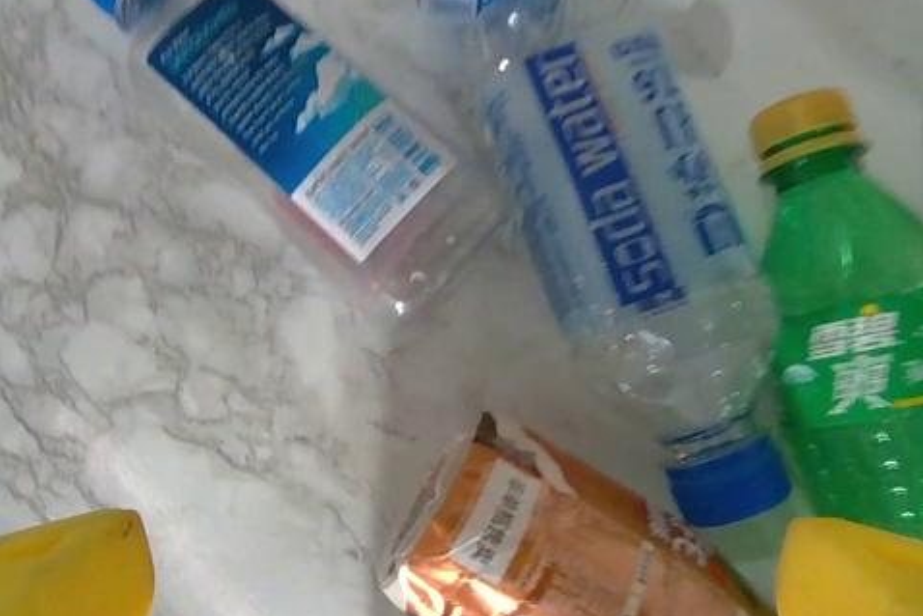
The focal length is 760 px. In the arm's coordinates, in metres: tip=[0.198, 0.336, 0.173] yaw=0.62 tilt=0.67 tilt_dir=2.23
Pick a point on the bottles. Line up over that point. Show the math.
Bottles: at (626, 205)
Where the gripper would land: (479, 502)
Error right in the picture: about 0.040 m
Error up in the picture: about 0.077 m
Picture right, in the arm's axes = (cos(yaw), sin(yaw)) = (cos(0.62), sin(0.62)) = (0.814, 0.581)
Picture up, in the arm's axes = (-sin(yaw), cos(yaw)) = (-0.581, 0.814)
Move = error right * picture right + error up * picture up = 0.040 * (0.814, 0.581) + 0.077 * (-0.581, 0.814) = (-0.012, 0.086) m
Target = tip + move = (0.198, 0.336) + (-0.012, 0.086) = (0.186, 0.422) m
Distance to move = sqrt((-0.012)^2 + 0.086^2) = 0.087 m
Lined up before moving (within 0.02 m)? 0.087 >= 0.02, so no
